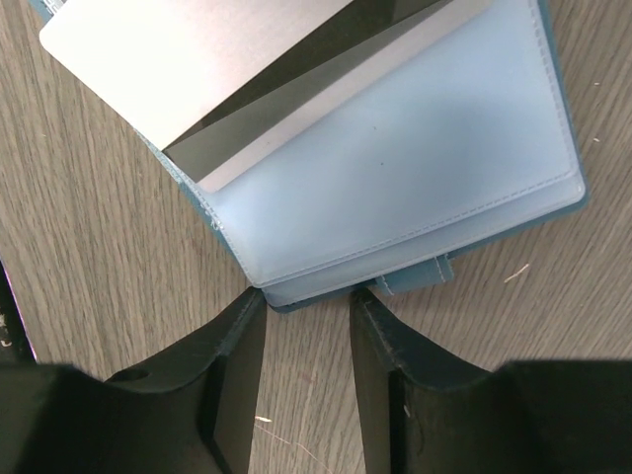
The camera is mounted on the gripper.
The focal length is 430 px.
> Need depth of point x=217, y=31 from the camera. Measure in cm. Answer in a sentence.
Point x=217, y=31 appears at a camera distance of 9.5 centimeters.
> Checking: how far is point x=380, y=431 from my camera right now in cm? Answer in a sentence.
From the viewpoint of this photo, point x=380, y=431 is 7.6 centimeters away.
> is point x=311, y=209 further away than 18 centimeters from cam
No.
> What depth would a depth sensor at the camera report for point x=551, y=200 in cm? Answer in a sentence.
Point x=551, y=200 appears at a camera distance of 10.8 centimeters.
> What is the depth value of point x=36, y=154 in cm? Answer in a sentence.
From where the picture was taken, point x=36, y=154 is about 12.5 centimeters away.
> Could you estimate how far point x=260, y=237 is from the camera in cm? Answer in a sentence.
The camera sees point x=260, y=237 at a depth of 12.6 centimeters.
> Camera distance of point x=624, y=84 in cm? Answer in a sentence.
The image puts point x=624, y=84 at a depth of 10.9 centimeters.
